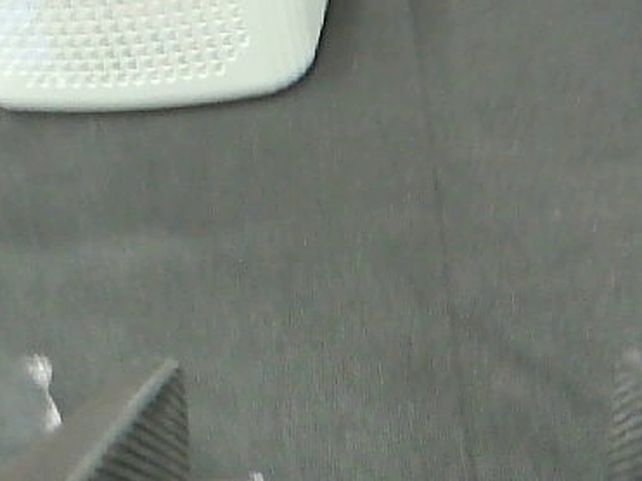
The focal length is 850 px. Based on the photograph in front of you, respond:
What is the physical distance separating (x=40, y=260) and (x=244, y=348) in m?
0.131

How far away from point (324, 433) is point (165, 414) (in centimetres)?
29.4

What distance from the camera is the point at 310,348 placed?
42.6 centimetres

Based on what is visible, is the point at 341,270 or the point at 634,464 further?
the point at 341,270

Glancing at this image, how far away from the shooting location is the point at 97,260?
0.475 meters

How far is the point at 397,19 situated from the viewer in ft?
1.866

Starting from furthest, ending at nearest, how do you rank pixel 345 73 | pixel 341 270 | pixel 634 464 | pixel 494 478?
pixel 345 73 → pixel 341 270 → pixel 494 478 → pixel 634 464

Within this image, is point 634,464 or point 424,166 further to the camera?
point 424,166

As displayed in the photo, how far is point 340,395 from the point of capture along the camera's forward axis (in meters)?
0.408

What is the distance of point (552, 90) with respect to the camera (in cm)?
51.1

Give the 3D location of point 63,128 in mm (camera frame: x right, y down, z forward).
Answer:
(-157, -69, 541)

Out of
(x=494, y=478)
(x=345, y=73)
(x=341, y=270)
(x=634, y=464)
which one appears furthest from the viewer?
(x=345, y=73)

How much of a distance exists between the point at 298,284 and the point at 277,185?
0.071m

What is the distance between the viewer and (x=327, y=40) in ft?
1.855

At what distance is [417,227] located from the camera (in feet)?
1.515

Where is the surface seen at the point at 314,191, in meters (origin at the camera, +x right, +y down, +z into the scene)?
(-0.004, -0.028, 0.487)

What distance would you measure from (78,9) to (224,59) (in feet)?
0.270

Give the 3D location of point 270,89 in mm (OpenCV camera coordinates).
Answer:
(-31, -94, 530)

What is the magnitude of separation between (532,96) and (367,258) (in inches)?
6.04

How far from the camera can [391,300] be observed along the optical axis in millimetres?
436

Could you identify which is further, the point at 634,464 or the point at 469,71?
the point at 469,71

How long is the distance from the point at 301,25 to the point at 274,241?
13.6cm

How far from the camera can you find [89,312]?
1.492 feet
